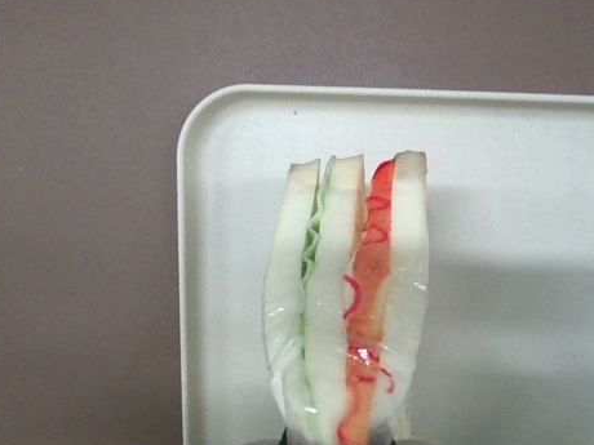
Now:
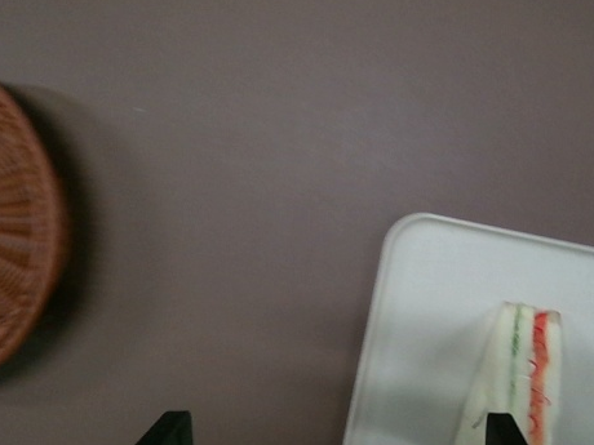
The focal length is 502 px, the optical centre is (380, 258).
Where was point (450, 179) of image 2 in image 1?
[284, 28]
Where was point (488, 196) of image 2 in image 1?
[356, 46]
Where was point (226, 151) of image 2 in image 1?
out of view
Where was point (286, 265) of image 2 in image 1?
[44, 227]
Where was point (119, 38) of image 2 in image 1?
out of view
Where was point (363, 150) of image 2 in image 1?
[126, 2]
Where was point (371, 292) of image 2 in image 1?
[191, 249]
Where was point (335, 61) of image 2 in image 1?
out of view
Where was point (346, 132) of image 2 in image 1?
out of view
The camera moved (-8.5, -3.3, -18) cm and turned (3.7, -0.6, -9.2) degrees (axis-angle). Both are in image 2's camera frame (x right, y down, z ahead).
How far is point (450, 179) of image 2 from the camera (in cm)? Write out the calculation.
In image 1: (284, 28)
Lens distortion: small
With the camera's turn undone = (284, 28) rotated by (-3.7, 0.6, 9.2) degrees = (326, 55)
Parallax in x = 326 - 450 = -124 px
Pixels from centre = 326 - 380 = -54 px
Depth = (focal length * move right - pixels from centre * move ahead) / parallax = (502 * (-8.5) - (-54) * (-18)) / (-124) = (-4267 - 972) / (-124) = -5239 / (-124) = 42.2 cm
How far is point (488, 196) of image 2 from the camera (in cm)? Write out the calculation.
In image 1: (356, 46)
Lens distortion: small
With the camera's turn undone = (356, 46) rotated by (-3.7, 0.6, 9.2) degrees = (393, 82)
Parallax in y = 82 - 196 = -114 px
Pixels from centre = 82 - 258 = -176 px
Depth = (focal length * move down - pixels from centre * move ahead) / parallax = (502 * (-3.3) - (-176) * (-18)) / (-114) = (-1656.6 - 3168) / (-114) = -4824.6 / (-114) = 42.3 cm
